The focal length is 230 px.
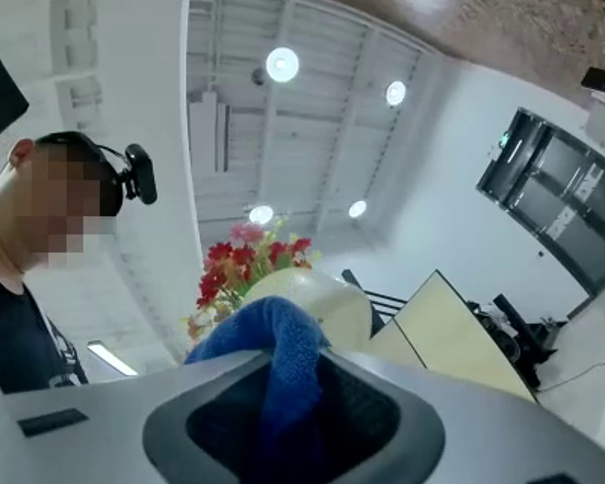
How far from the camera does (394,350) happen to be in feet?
8.673

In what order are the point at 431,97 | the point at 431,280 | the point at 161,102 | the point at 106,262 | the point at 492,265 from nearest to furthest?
1. the point at 161,102
2. the point at 106,262
3. the point at 431,280
4. the point at 492,265
5. the point at 431,97

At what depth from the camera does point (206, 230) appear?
5.729 m

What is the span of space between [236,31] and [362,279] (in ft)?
19.806

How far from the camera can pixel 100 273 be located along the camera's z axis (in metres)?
1.785

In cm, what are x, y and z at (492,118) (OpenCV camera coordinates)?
(389.7, -251.4, 353.8)

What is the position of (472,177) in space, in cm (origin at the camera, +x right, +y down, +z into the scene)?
(369.5, -138.6, 419.9)

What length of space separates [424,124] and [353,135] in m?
1.860

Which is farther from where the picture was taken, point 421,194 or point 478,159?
point 421,194

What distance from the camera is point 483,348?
164.2 centimetres

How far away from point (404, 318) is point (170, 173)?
271.2 cm

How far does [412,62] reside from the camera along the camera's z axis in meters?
4.535

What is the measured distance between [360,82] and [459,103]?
230.5cm

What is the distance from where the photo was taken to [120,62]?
764 millimetres

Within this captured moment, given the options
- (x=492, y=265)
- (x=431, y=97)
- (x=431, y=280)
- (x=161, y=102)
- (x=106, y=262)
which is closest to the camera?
(x=161, y=102)

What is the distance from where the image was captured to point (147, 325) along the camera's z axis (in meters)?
2.450

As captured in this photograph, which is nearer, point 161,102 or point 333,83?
point 161,102

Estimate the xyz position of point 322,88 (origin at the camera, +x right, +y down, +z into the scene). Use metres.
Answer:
(0.455, -3.382, 4.456)

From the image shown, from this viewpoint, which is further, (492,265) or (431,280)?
(492,265)

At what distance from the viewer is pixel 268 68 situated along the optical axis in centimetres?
298.8

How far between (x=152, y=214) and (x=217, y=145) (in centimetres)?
356.1

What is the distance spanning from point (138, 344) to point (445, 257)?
6.363 m

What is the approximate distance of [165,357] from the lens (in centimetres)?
334.5
